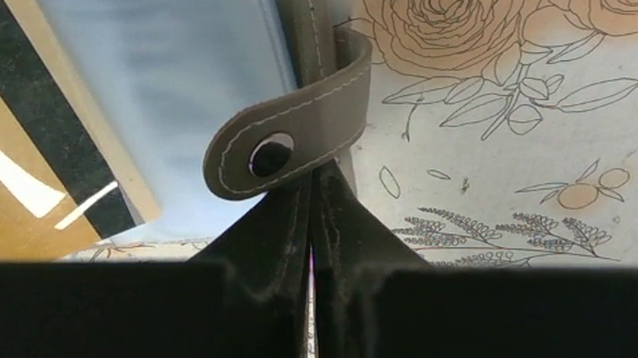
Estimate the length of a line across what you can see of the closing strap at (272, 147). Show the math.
Physical size ≈ 4.2 cm
Endpoints: (218, 194), (369, 64)
Size in pixels = sqrt((369 - 218)^2 + (194 - 64)^2) = 199 px
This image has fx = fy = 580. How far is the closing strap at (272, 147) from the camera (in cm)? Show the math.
Depth = focal length * physical size / size in pixels = 580 * 4.2 / 199 = 12.2 cm
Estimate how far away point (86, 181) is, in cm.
14.9
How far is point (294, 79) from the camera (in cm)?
13.3
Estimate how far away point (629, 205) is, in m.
0.17
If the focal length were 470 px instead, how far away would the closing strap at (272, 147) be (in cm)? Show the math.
Depth = focal length * physical size / size in pixels = 470 * 4.2 / 199 = 9.9 cm
